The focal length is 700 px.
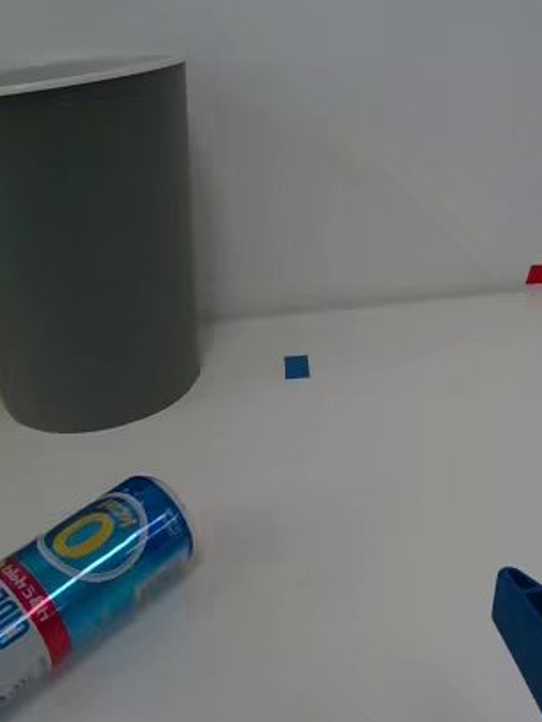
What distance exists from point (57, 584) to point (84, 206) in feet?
0.73

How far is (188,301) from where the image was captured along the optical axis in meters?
0.51

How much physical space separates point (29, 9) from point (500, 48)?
0.36m

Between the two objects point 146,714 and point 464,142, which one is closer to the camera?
point 146,714

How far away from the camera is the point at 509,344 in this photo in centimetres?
55.7

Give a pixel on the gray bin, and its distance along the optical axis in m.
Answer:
[57,262], 0.421 m

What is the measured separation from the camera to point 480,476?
1.351 feet

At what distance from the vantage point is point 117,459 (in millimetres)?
455

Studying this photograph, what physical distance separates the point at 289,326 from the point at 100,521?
0.33 m

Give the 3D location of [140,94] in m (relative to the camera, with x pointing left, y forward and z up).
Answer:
(0.075, 0.402, 0.152)

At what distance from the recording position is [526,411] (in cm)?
47.1

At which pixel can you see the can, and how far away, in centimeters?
[75, 599], 29.4 centimeters

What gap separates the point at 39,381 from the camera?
469 mm

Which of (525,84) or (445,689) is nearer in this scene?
(445,689)

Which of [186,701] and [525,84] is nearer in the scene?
[186,701]

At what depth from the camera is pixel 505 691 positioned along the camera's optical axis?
0.28m

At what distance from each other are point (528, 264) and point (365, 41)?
243 mm

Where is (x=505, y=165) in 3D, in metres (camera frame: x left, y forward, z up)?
(-0.196, 0.600, 0.163)

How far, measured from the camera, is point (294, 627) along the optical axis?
321 millimetres
